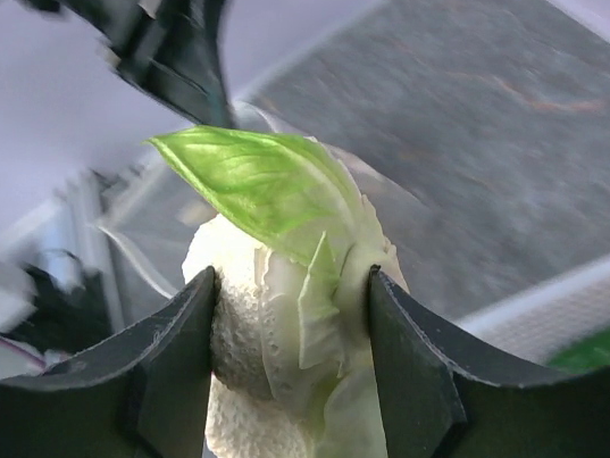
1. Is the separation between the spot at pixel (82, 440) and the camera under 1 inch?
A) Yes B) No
B
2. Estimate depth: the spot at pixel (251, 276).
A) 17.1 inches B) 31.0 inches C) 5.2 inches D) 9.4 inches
C
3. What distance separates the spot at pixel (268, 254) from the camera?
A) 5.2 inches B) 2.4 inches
A
